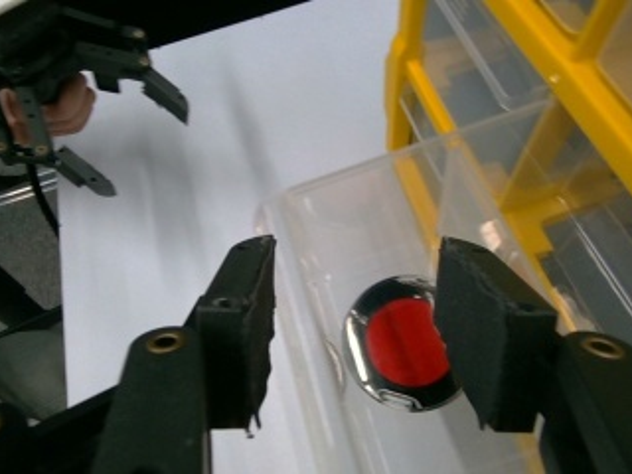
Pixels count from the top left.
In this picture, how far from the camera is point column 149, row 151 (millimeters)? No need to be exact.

approximately 427 millimetres

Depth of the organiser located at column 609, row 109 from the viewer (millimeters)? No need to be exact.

approximately 134 millimetres

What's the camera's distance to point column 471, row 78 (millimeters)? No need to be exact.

approximately 215 millimetres

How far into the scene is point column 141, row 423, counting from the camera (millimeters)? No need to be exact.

approximately 52 millimetres

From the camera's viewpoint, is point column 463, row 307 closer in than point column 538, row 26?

yes

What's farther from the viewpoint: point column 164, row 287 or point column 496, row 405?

point column 164, row 287

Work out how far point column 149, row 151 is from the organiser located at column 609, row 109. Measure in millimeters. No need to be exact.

approximately 394 millimetres

